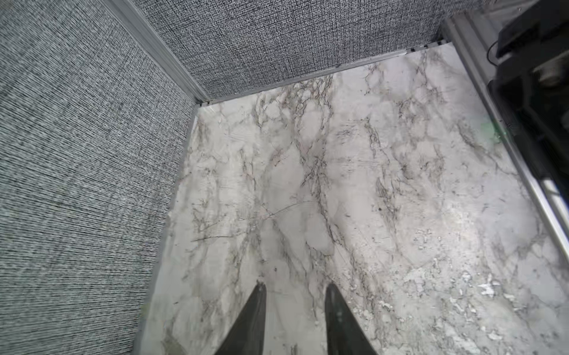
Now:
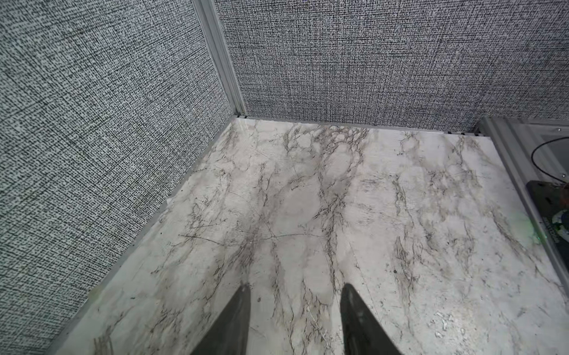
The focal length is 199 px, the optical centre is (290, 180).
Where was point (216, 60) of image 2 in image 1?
[153, 54]
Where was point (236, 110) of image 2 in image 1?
[196, 99]
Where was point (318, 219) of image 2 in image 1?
[306, 186]
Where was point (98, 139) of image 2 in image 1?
[80, 189]
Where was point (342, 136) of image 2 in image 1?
[308, 92]
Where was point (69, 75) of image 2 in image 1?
[20, 144]
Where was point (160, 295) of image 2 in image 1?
[196, 293]
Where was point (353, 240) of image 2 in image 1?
[340, 194]
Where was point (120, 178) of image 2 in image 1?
[118, 214]
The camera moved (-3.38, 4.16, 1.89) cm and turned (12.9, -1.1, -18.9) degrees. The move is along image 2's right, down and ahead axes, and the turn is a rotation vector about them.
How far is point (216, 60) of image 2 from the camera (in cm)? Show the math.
Match in image 1: (153, 54)
Lens distortion: small, but non-square pixels can throw off triangulation
Estimated depth ≈ 57.5 cm
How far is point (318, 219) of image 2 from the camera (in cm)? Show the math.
Match in image 1: (306, 186)
Lens distortion: small
Without the rotation = (306, 186) rotated by (-12.9, 1.1, 18.9) degrees = (300, 237)
Disparity in x = 300 - 318 = -18 px
Pixels from centre = 300 - 290 = 10 px
Depth = (focal length * move right - pixels from centre * move ahead) / disparity = (199 * (-3.38) - 10 * 1.89) / (-18) = (-672.62 - 18.9) / (-18) = -691.52 / (-18) = 38.4 cm
